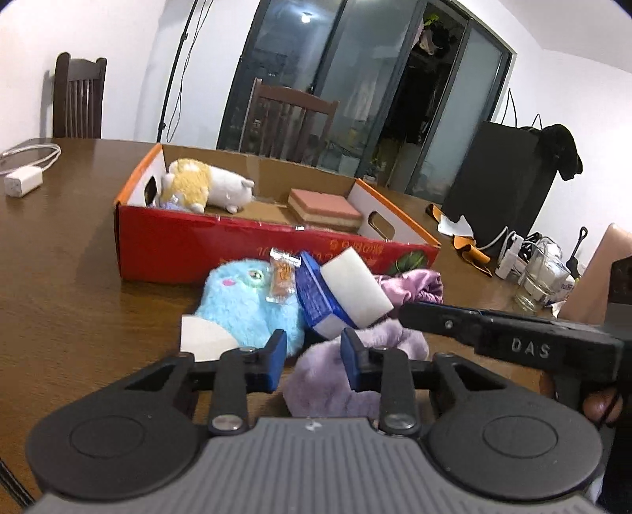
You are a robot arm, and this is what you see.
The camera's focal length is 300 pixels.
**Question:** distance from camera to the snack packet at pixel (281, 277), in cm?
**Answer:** 21.8 cm

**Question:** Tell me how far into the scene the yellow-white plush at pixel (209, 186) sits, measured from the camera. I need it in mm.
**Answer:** 350 mm

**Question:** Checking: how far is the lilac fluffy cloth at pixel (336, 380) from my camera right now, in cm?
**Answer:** 15.0 cm

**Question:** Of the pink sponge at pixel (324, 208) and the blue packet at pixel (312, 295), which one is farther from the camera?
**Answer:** The pink sponge

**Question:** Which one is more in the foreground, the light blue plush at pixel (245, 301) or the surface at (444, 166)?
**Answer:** The light blue plush at pixel (245, 301)

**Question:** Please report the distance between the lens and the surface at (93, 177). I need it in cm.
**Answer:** 36.3 cm

